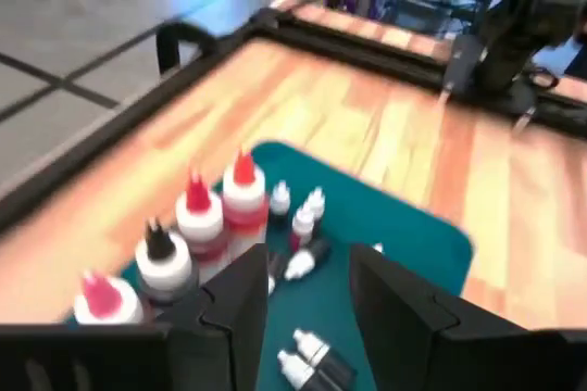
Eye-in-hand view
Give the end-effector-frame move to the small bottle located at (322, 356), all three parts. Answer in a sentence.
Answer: From the current fingertip position, the small bottle located at (322, 356) is reached by moving 1.8 cm right, 12.5 cm down and 8.9 cm forward.
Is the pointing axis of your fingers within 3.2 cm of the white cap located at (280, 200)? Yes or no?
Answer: No.
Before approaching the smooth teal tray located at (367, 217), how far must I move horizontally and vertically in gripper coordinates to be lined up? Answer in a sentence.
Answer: The sideways and vertical offset from the gripper's axis to the smooth teal tray located at (367, 217) is 6.3 cm right and 6.0 cm down.
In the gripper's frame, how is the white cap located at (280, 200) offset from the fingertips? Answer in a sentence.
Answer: Measured from the fingertips in the gripper's own frame, the white cap located at (280, 200) lies 1.0 cm left, 4.6 cm down and 18.0 cm forward.
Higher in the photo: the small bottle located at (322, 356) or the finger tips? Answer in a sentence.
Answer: The finger tips are higher in the photo.
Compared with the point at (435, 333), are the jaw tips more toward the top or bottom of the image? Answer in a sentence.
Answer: The jaw tips are nearer the top of the image than the point at (435, 333).
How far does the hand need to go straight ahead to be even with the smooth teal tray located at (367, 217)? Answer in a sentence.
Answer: Counting only the direction the gripper points, the smooth teal tray located at (367, 217) is ahead of the jaw tips by 17.6 cm.
